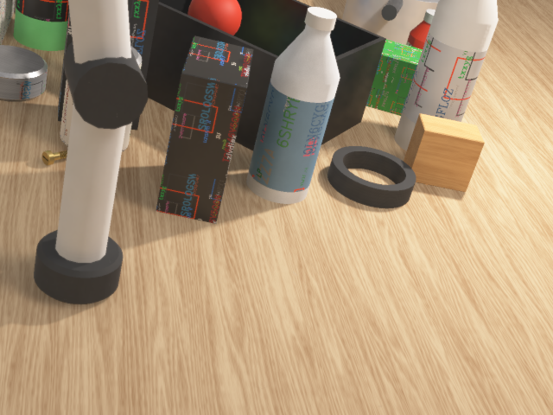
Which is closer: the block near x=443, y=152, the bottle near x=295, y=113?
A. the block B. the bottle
B.
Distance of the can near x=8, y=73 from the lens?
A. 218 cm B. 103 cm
B.
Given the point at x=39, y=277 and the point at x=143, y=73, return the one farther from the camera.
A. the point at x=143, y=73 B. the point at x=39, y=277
A.
